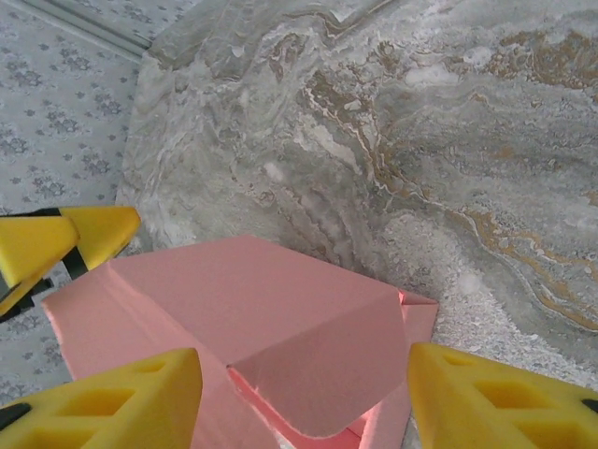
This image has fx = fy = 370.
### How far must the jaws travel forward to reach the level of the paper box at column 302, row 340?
0.040 metres forward.

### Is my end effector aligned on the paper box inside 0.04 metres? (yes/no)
Yes

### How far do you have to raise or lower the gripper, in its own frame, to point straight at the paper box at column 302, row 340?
0.030 metres down.

